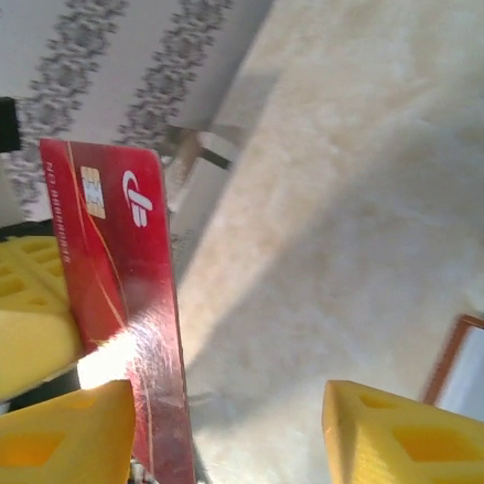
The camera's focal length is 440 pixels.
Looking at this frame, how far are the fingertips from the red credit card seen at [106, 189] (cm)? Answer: 5.2 cm
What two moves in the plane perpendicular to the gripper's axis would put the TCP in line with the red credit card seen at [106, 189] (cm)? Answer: 2.5 cm left, 4.3 cm up
